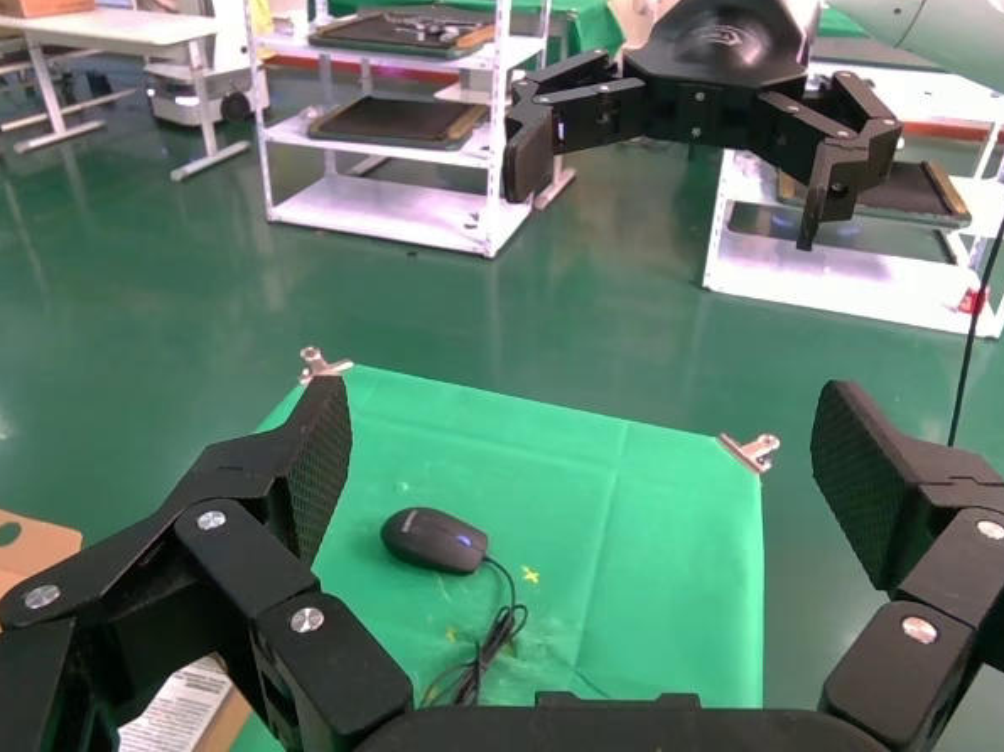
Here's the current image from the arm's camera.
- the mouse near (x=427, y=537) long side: 103 mm.
